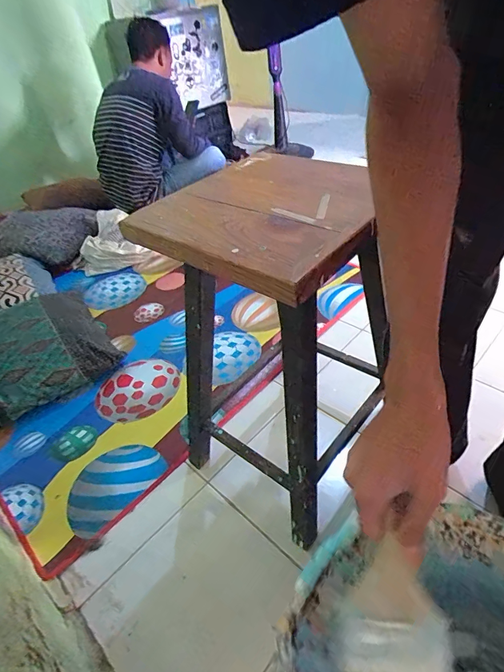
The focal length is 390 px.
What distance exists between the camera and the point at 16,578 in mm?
611

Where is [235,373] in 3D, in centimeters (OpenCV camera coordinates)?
(-4.1, 9.9, 102.5)

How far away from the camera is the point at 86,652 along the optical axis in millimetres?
614

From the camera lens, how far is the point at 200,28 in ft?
6.816

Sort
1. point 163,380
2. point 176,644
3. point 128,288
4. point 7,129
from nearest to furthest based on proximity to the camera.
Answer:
point 176,644, point 163,380, point 128,288, point 7,129

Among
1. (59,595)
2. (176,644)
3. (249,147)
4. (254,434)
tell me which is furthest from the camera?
(249,147)

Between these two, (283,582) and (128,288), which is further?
(128,288)

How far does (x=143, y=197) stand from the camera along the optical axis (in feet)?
5.610

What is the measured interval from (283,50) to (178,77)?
1.805ft

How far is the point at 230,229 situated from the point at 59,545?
691mm

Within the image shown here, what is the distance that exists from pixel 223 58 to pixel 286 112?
0.470m

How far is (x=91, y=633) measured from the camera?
644 mm

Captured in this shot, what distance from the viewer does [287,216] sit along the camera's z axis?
0.477 metres

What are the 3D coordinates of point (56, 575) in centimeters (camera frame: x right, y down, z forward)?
(-35.2, 43.0, 71.8)

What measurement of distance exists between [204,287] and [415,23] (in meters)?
0.406

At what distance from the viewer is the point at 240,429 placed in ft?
3.008

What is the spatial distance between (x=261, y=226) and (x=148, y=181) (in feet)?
4.747

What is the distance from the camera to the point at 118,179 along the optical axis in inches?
65.35

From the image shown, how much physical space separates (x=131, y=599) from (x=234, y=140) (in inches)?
95.00

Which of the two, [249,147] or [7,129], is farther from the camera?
[249,147]

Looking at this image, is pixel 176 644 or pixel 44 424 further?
pixel 44 424

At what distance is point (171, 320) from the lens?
1225 mm

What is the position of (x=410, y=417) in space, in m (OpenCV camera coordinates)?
(0.124, 0.064, 0.301)
